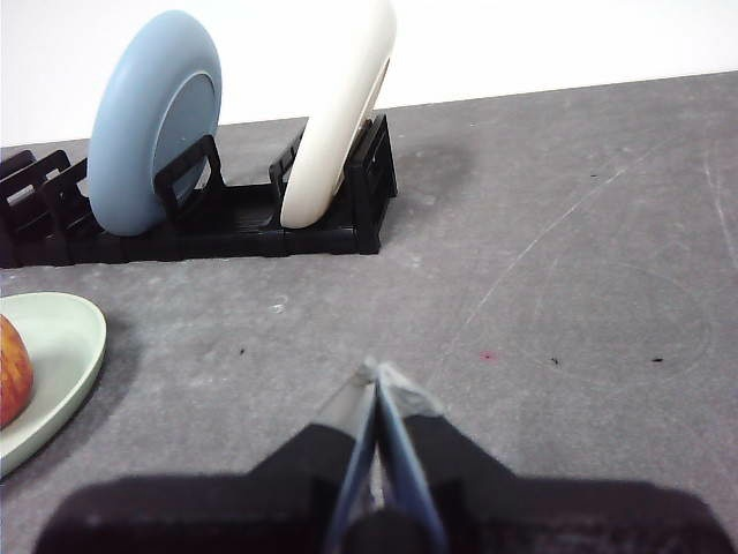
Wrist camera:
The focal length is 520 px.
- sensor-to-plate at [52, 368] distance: 14.0 inches.
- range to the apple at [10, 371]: 11.8 inches.
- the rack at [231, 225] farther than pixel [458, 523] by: 16.7 inches.
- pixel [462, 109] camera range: 27.6 inches.
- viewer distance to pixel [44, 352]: 14.7 inches.
